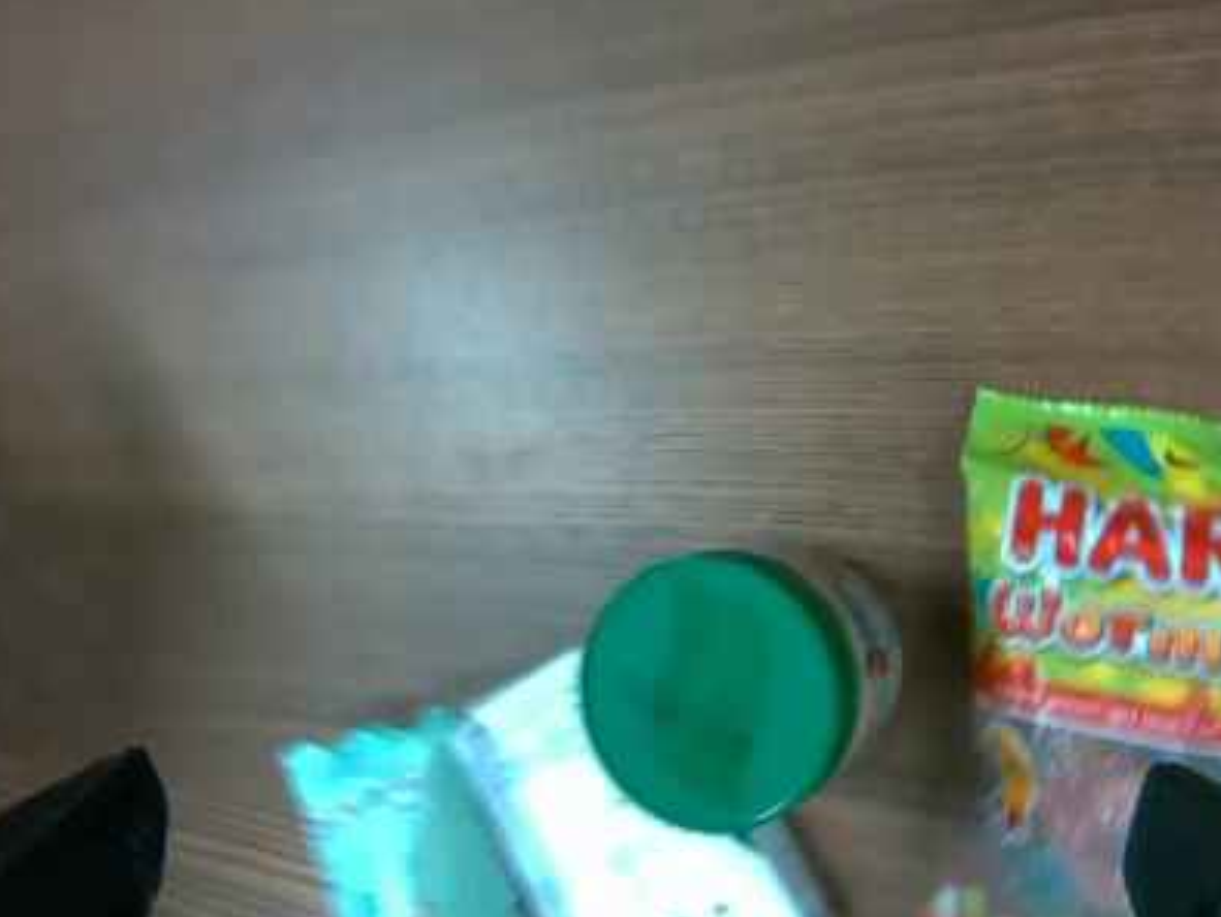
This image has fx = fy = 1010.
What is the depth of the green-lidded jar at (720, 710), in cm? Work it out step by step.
Actual size ≈ 6.5 cm
Edge pixels: (720, 549), (720, 831)
Apparent size = 831 - 549 = 282 px
Distance from the camera = focal length · actual size / apparent size = 1010 · 6.5 / 282 = 23.3 cm
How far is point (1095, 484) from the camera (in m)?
0.267
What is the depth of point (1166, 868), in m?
0.088
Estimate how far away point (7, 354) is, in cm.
48.5
